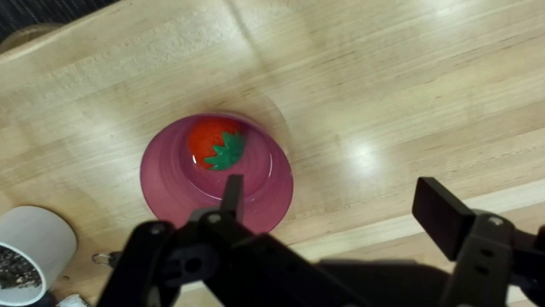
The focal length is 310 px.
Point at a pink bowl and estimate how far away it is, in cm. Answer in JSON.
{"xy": [182, 186], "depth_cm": 29.1}
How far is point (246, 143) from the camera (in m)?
0.274
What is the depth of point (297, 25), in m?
0.234
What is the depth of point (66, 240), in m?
0.315
